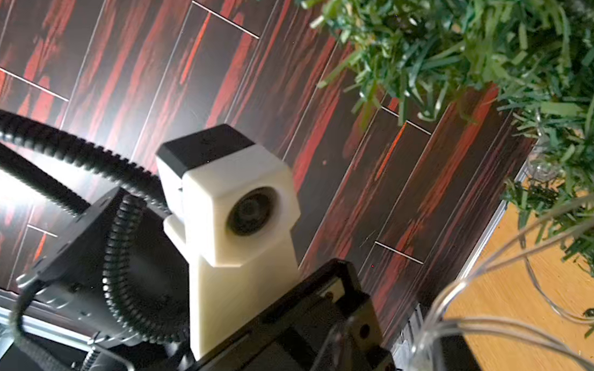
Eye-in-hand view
Question: What depth would a depth sensor at the camera report for point column 550, row 35? Answer in cm.
Answer: 10.6 cm.

Question: What is the depth value of point column 152, row 91? Answer in cm.
Answer: 67.2 cm.

Question: Give me the depth of point column 151, row 227. Answer in cm.
Answer: 20.9 cm.

Question: Along the viewing direction, how far away is point column 183, row 15? Answer in cm.
Answer: 62.0 cm.

